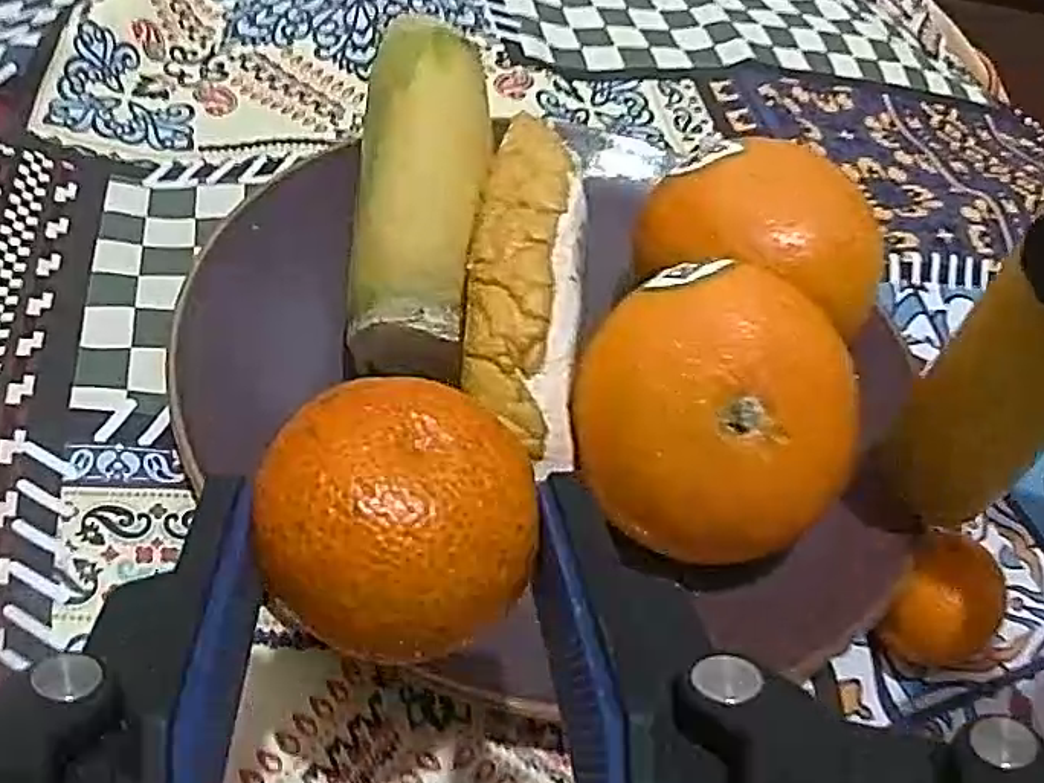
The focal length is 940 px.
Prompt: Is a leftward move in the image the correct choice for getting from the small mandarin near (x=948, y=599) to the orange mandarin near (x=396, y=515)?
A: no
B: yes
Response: B: yes

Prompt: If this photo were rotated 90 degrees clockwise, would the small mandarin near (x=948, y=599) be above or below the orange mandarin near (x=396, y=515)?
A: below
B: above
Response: A: below

